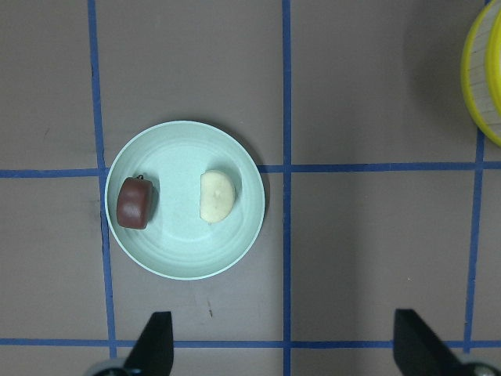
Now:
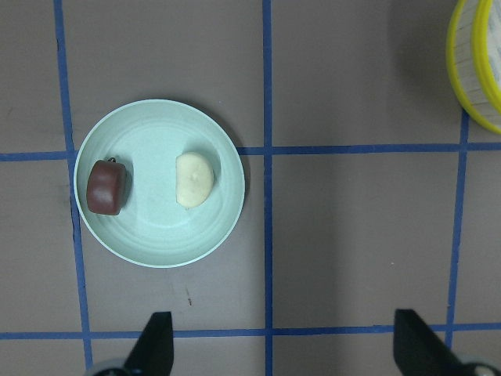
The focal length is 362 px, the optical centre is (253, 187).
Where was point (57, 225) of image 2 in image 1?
[88, 238]
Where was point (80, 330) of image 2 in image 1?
[106, 338]
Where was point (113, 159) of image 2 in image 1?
[141, 176]
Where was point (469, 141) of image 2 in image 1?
[484, 160]
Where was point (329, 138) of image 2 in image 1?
[346, 156]
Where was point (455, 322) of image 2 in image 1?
[472, 339]
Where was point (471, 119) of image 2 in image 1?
[487, 138]
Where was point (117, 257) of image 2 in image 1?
[142, 269]
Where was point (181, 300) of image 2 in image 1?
[202, 311]
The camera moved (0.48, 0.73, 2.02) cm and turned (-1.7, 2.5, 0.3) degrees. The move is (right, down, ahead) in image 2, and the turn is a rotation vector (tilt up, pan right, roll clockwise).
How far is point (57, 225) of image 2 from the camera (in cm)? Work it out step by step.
Same point in image 1: (88, 238)
Lens distortion: small
Corrected for the turn = (88, 238) rotated by (1.7, -2.5, -0.3) degrees = (69, 229)
Shift in x = 69 − 57 = 12 px
Pixels from centre = 69 − 253 = -184 px
Depth = (focal length × move right − pixels from centre × move ahead) / shift = (362 × 0.48 − (-184) × 2.02) / 12 = (173.76 − (-371.68)) / 12 = 545.44 / 12 = 45.5 cm
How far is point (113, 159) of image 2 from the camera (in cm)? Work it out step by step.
Same point in image 1: (141, 176)
Lens distortion: small
Corrected for the turn = (141, 176) rotated by (1.7, -2.5, -0.3) degrees = (123, 166)
Shift in x = 123 − 113 = 10 px
Pixels from centre = 123 − 253 = -130 px
Depth = (focal length × move right − pixels from centre × move ahead) / shift = (362 × 0.48 − (-130) × 2.02) / 10 = (173.76 − (-262.6)) / 10 = 436.36 / 10 = 43.6 cm
